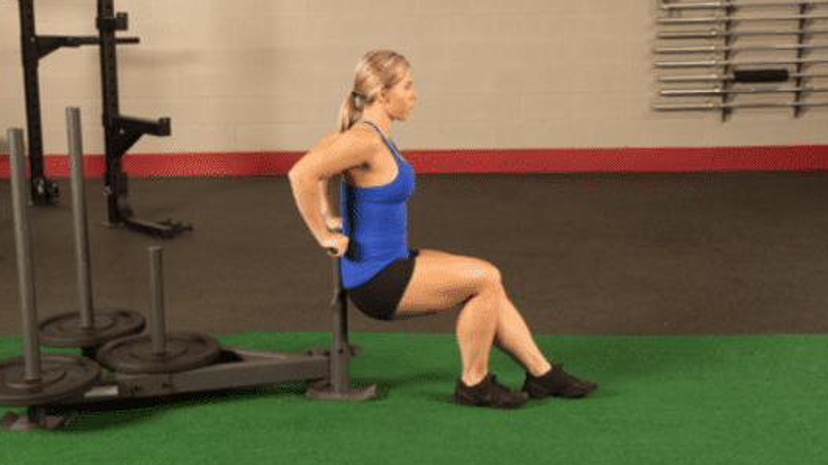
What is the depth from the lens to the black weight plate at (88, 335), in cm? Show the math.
Opposite edges: (38, 333), (146, 324)
Physical size across the view ≈ 31.7 cm
Apparent size = √((146 - 38)² + (333 - 324)²) = 108 px
Focal length ≈ 970 px
Distance = focal length × physical size / apparent size = 970 × 31.7 / 108 = 284.7 cm
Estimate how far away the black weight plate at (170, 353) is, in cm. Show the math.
Opposite edges: (96, 359), (221, 348)
Physical size across the view ≈ 35.3 cm
Apparent size = √((221 - 96)² + (359 - 348)²) = 125 px
Distance = focal length × physical size / apparent size = 970 × 35.3 / 125 = 273.9 cm
